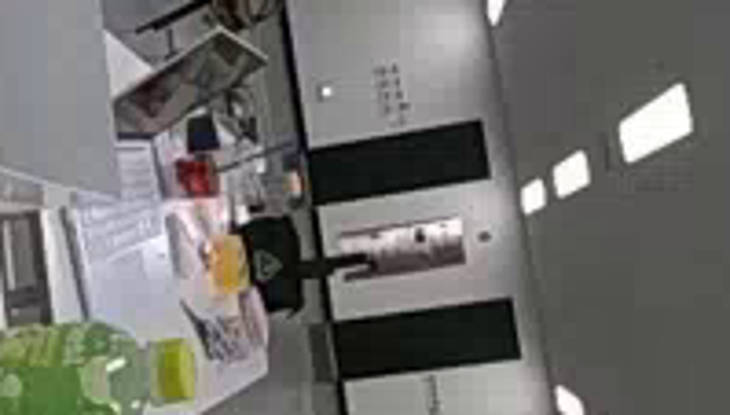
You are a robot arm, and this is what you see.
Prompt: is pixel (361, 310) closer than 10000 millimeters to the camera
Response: yep

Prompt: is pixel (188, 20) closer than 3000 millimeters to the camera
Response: nope

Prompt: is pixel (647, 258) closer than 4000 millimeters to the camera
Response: nope

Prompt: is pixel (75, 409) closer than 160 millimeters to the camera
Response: nope

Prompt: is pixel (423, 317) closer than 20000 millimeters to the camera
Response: yep

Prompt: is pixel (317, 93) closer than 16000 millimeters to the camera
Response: yep

